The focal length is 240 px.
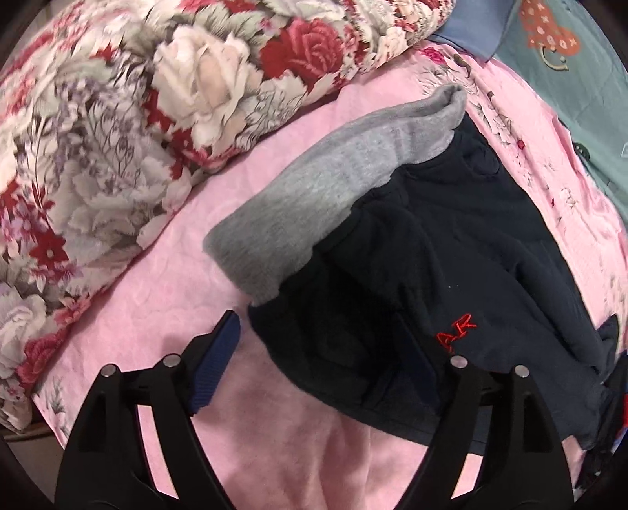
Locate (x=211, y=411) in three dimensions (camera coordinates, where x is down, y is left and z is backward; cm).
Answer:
(8.5, 5.3, -9.7)

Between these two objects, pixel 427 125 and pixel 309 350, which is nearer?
pixel 309 350

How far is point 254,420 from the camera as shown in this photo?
0.100 m

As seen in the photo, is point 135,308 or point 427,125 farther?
point 427,125

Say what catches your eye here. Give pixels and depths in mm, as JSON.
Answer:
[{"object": "pink quilted bedspread", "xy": [165, 283], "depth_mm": 120}, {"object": "dark navy fleece pants", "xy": [451, 251], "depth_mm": 133}]

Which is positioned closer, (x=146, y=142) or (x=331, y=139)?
(x=146, y=142)

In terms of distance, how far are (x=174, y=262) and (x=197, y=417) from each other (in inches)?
3.54

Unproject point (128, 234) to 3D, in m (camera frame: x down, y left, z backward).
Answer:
(-0.008, 0.102, -0.104)

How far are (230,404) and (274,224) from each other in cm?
9.5

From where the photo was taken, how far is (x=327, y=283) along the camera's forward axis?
0.375ft

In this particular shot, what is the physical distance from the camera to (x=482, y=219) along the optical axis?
145mm

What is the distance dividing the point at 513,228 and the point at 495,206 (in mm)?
26

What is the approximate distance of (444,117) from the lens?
0.422 feet

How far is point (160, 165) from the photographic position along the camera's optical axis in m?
0.102

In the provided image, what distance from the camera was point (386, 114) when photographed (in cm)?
13.8

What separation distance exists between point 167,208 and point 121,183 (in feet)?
0.125

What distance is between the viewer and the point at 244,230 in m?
0.091

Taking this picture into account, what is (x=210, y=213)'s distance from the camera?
14.1cm
